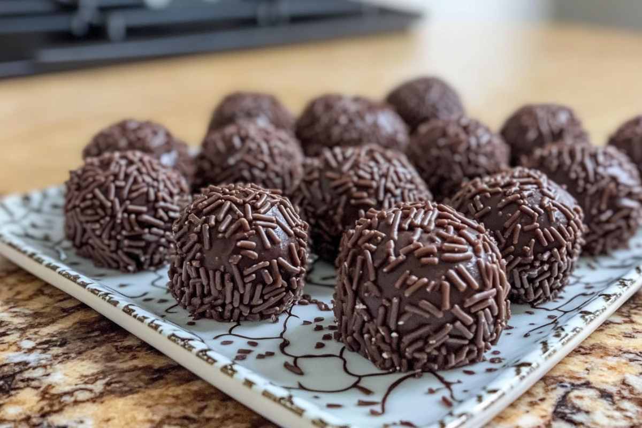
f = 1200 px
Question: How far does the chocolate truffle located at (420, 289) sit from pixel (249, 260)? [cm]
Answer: 3.7

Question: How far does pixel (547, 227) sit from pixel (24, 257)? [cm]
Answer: 11.0

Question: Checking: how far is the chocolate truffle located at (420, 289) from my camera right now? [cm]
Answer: 21.0

